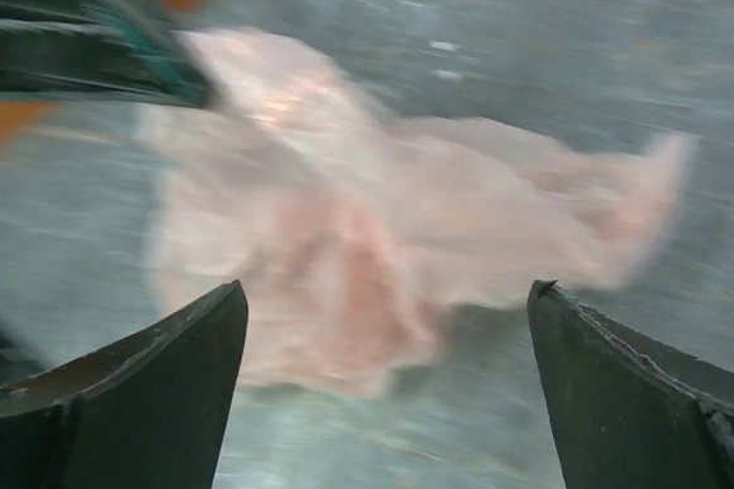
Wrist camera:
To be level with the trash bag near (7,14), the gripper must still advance 2.7 inches.
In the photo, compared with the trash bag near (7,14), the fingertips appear lower.
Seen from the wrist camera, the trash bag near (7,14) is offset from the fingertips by 4.4 inches to the left.
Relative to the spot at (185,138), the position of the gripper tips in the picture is lower.
